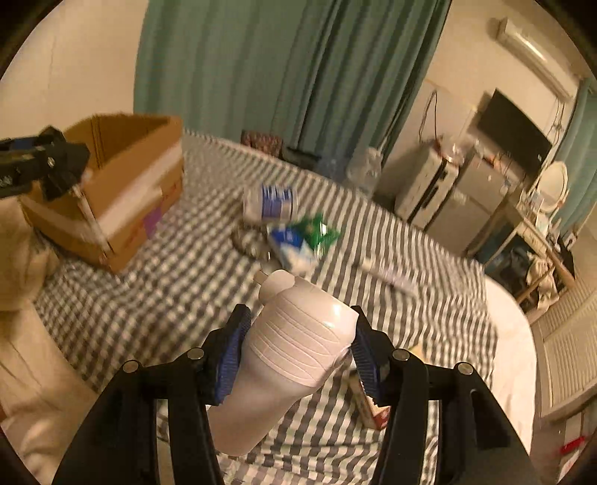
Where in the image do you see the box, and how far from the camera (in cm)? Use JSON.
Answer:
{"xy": [123, 179], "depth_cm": 20.4}

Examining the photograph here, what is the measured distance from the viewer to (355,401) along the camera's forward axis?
0.216m

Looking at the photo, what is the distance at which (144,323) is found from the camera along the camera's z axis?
8.31 inches

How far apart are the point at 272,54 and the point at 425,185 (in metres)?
1.380

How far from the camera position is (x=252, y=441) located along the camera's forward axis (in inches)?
3.64

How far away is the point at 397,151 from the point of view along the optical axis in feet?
5.566

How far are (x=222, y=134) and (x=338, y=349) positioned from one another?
4.629 ft

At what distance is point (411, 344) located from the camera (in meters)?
0.279

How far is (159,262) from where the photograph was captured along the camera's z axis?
27.6 centimetres

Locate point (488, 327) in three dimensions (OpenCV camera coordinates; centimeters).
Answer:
(37.4, 15.2, 31.7)

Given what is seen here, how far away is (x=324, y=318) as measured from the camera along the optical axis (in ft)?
0.288

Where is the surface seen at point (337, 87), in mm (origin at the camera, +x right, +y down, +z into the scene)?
(344, -1413, 1612)

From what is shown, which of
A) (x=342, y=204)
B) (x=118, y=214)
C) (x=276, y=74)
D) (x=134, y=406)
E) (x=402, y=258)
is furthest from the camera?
(x=276, y=74)

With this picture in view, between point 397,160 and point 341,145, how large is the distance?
531mm

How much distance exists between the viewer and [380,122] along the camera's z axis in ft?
5.458

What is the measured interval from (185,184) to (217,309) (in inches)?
10.64

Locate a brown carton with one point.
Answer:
(369, 403)

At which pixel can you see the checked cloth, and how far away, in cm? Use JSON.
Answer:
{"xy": [168, 284], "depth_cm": 25.9}

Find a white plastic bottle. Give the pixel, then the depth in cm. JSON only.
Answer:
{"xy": [291, 351], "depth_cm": 8.6}

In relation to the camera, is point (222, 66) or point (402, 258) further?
point (222, 66)

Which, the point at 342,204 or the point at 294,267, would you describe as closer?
the point at 294,267
